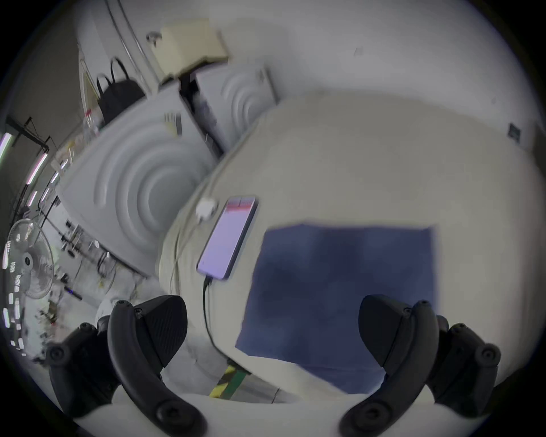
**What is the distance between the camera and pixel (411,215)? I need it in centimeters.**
20.8 centimeters.

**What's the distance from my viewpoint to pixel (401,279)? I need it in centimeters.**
15.4 centimeters.

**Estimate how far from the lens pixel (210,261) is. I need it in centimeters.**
30.5 centimeters.

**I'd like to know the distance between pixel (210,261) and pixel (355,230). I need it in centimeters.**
27.6 centimeters.

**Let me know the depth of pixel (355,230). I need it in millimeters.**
238 millimeters.

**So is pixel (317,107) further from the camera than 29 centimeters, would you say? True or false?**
True.

